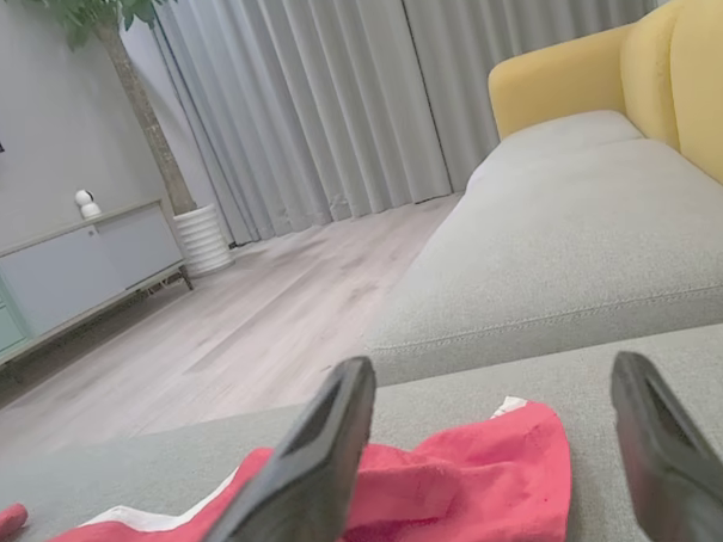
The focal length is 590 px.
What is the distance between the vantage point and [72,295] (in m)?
2.682

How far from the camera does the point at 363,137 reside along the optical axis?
399.3cm

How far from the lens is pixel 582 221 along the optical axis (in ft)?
2.694

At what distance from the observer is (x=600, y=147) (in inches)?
57.11

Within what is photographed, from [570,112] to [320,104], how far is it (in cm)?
180.5

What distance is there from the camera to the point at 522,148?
203.8cm

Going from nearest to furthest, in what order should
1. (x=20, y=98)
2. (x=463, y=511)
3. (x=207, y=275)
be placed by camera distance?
1. (x=463, y=511)
2. (x=20, y=98)
3. (x=207, y=275)

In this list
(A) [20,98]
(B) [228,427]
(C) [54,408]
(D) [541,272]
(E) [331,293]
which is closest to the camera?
(B) [228,427]

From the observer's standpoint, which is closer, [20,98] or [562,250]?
[562,250]

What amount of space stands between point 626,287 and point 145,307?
9.883 feet

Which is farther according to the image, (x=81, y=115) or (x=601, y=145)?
(x=81, y=115)

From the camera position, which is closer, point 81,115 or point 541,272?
point 541,272

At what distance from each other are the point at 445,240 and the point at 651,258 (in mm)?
433

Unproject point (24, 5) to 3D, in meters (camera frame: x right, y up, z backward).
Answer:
(-1.596, 1.274, -3.296)

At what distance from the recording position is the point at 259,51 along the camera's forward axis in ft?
13.196

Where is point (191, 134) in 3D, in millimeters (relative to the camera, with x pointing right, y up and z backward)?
(-1093, 897, -4318)

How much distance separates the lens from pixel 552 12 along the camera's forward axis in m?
3.428

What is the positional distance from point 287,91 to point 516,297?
363.4 cm

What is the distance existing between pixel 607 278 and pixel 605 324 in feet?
0.203

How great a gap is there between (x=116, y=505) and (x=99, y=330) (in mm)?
2854

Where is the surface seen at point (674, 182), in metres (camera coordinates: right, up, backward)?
(0.518, 0.153, -0.918)

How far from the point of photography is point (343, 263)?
2868mm

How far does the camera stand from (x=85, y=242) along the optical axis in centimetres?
280.0
